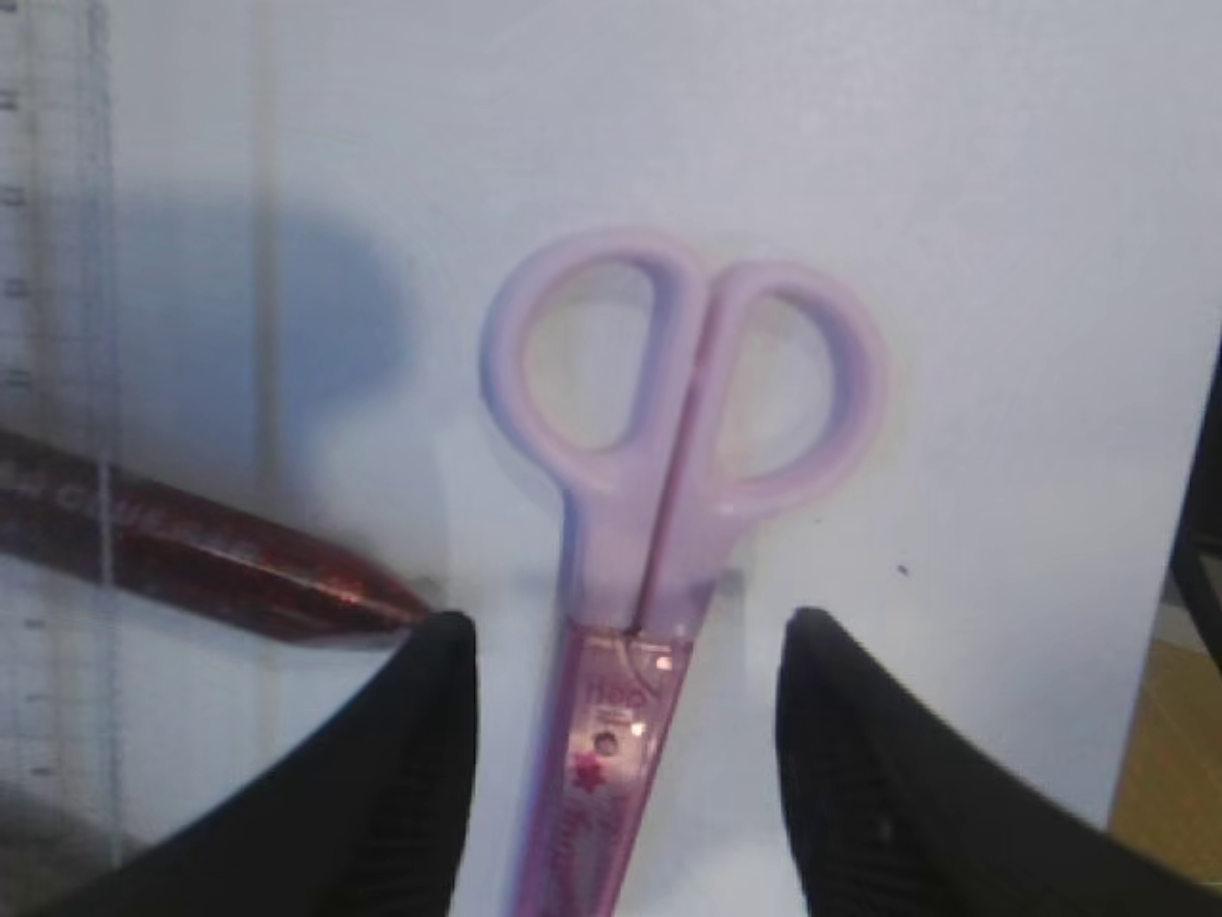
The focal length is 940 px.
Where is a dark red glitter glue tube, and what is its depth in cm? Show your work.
Pixel: (191, 554)
Opposite edges: (184, 610), (219, 505)
Apparent size = √((219 − 184)² + (610 − 505)²) = 111 px
True size ≈ 1.4 cm
Distance = focal length × true size ÷ apparent size = 940 × 1.4 ÷ 111 = 11.9 cm
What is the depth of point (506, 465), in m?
0.129
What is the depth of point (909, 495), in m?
0.136
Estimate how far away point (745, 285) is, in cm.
12.4
